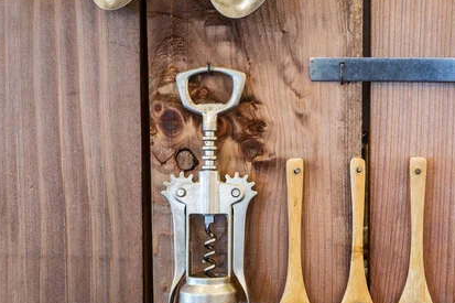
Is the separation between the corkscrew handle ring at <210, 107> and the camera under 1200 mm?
Yes.

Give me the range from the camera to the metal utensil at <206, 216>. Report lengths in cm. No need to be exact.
65 cm.

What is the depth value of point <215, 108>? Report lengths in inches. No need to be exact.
25 in.

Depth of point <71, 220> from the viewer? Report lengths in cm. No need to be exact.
66 cm.

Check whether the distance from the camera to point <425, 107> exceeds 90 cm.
No.

